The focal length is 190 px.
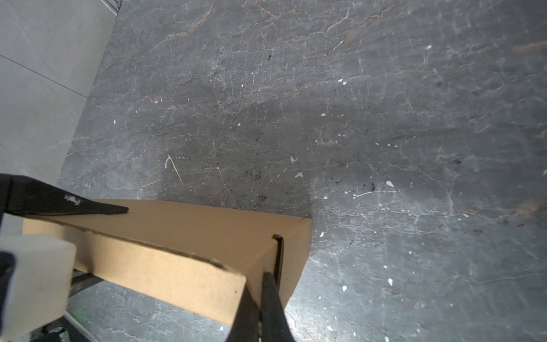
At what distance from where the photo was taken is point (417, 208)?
226mm

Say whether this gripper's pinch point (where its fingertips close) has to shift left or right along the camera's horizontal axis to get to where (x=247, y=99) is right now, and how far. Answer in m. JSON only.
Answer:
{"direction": "left", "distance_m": 0.028}

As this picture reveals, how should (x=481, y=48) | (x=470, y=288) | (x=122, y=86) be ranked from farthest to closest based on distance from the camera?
1. (x=122, y=86)
2. (x=481, y=48)
3. (x=470, y=288)

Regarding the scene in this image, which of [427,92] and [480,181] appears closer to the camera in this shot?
[480,181]

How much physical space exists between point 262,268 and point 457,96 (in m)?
0.303

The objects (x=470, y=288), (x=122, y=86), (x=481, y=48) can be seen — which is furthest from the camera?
(x=122, y=86)

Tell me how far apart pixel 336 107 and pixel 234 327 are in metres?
0.281

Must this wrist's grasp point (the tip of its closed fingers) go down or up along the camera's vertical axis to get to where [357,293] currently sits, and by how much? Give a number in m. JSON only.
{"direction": "down", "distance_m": 0.086}

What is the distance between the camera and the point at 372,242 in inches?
9.24

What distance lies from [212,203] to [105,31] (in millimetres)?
631

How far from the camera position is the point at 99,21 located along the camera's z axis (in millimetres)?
549

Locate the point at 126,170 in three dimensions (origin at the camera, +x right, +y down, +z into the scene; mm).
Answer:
(-286, -1, 401)

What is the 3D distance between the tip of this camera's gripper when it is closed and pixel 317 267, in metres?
0.182

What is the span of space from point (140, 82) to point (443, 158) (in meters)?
0.567

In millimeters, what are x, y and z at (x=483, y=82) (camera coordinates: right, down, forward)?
(262, -98, 227)

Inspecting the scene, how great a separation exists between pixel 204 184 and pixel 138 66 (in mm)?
341

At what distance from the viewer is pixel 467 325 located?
0.640 feet

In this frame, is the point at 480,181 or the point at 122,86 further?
the point at 122,86

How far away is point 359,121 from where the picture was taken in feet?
0.869

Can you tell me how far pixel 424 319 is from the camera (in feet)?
0.678

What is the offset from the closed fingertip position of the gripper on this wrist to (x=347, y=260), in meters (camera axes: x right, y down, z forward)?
(0.105, 0.053, 0.145)

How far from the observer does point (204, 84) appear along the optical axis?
0.371 metres

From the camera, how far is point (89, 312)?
36.6cm

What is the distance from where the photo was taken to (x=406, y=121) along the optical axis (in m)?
0.246

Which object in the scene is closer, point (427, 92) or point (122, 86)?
point (427, 92)

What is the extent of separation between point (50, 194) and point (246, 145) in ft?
0.742

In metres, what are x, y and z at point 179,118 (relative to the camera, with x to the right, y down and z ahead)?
(-0.166, -0.097, 0.377)
